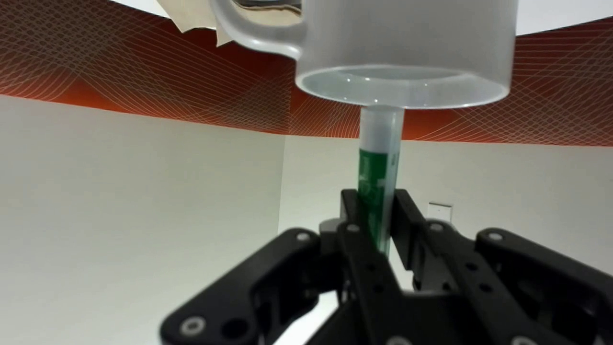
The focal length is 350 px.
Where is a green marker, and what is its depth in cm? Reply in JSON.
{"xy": [381, 118], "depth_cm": 14.6}
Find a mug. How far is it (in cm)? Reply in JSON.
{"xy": [412, 54], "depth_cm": 11.7}
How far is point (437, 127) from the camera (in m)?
1.01
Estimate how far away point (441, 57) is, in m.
0.12
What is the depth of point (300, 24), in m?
0.14
